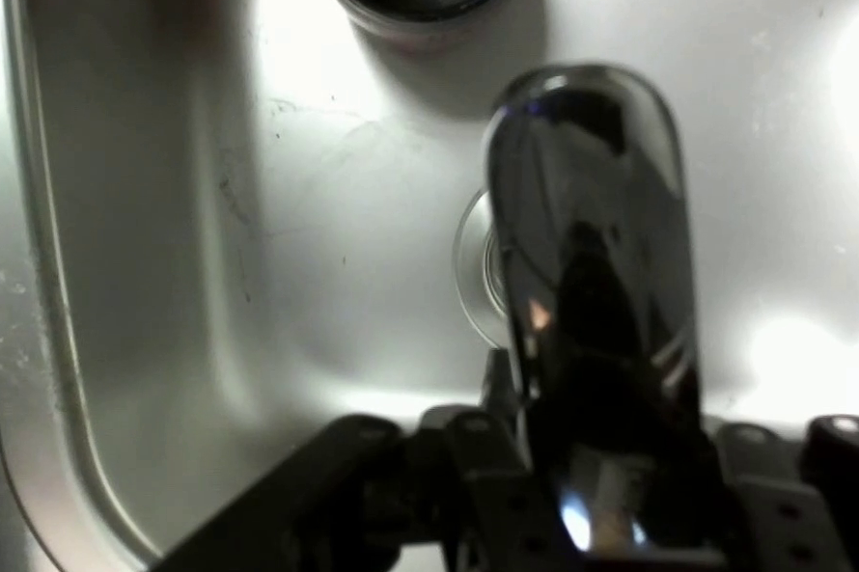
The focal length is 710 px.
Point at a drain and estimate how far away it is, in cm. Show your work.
Location: (475, 253)
Opposite edges: (471, 204), (485, 339)
Apparent size = √((485 − 471)² + (339 − 204)²) = 136 px
True size ≈ 7.8 cm
Depth = focal length × true size ÷ apparent size = 710 × 7.8 ÷ 136 = 40.7 cm
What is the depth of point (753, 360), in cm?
40.9
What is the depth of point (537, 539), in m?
0.090
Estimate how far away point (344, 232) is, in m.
0.398
